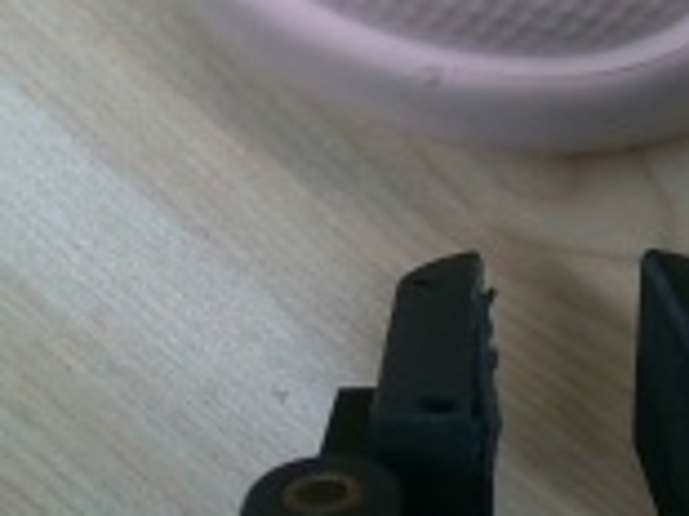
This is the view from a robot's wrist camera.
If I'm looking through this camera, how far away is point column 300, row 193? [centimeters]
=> 12 cm, roughly.
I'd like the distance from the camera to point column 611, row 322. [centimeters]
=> It's roughly 12 cm from the lens.
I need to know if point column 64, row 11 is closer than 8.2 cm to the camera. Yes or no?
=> no
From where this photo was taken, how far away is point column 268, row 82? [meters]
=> 0.12 m, roughly.
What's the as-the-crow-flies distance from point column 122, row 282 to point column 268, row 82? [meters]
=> 0.03 m
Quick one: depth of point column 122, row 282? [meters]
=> Depth: 0.13 m.
